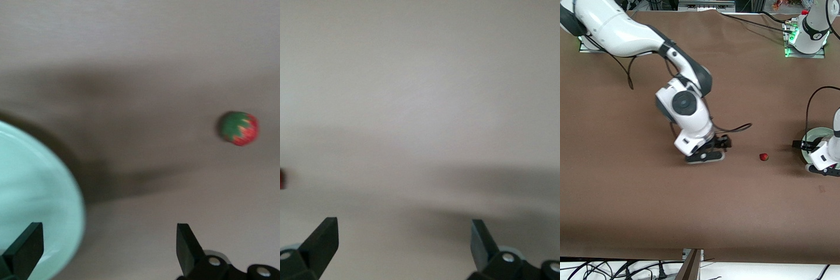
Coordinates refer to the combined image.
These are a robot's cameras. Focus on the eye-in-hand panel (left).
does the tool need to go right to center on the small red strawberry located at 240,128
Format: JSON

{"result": true}

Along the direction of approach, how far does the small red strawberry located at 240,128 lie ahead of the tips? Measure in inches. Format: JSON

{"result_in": 2.2}

